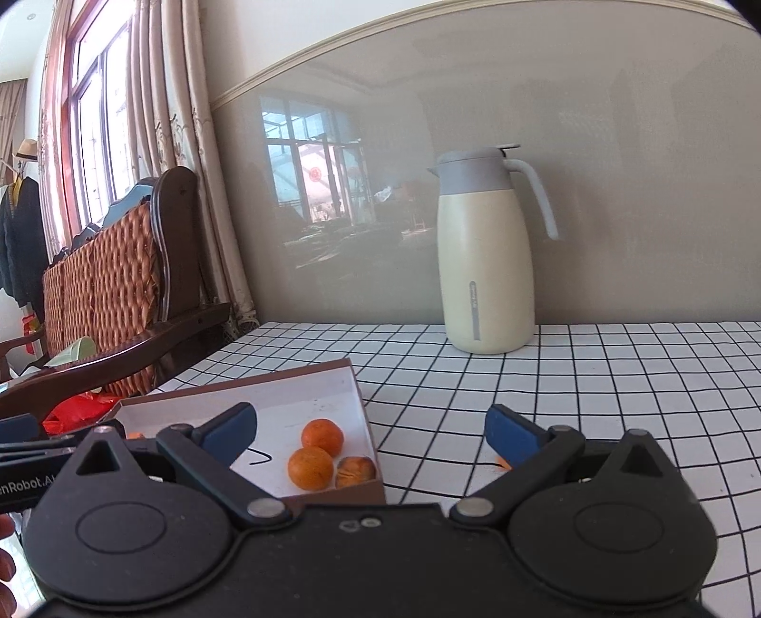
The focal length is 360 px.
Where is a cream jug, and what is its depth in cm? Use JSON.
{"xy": [485, 267], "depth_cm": 42.3}
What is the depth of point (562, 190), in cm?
45.7
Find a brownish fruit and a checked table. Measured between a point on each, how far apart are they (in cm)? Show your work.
Brownish fruit: at (355, 469), depth ≈ 25.8 cm
Checked table: at (548, 381), depth ≈ 37.3 cm
Difference in the image plane ≈ 22.2 cm
Depth difference = 37.3 - 25.8 = 11.5 cm
Total distance = √(difference in the image plane² + depth difference²) = √(22.2² + 11.5²) = 25.0 cm
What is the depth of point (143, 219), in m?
0.67
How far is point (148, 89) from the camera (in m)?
0.65
